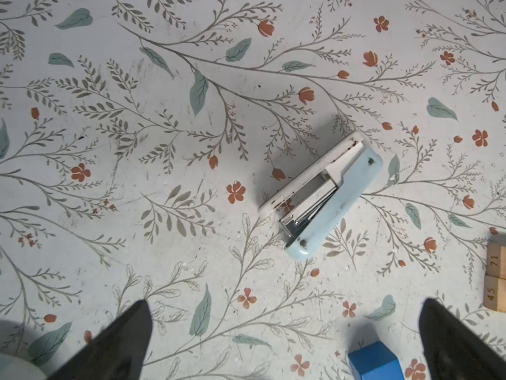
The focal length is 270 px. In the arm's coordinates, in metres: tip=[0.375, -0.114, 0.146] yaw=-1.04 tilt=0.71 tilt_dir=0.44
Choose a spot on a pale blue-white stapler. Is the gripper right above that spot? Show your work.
Pale blue-white stapler: at (320, 197)
Going straight down, the gripper lands at: (269, 268)
Error right in the picture ≈ 0.038 m
Error up in the picture ≈ 0.052 m
Picture right, in the arm's axes = (cos(yaw), sin(yaw)) = (cos(-1.04), sin(-1.04)) = (0.506, -0.862)
Picture up, in the arm's axes = (-sin(yaw), cos(yaw)) = (0.862, 0.506)
Move = error right × picture right + error up × picture up = 0.038 × (0.506, -0.862) + 0.052 × (0.862, 0.506) = (0.064, -0.006) m
New position = tip + move = (0.375, -0.114) + (0.064, -0.006) = (0.439, -0.120) m
Distance to move = √(0.064² + (-0.006)²) = 0.064 m
Lined up (within 0.02 m)? 0.064 ≥ 0.02, so no
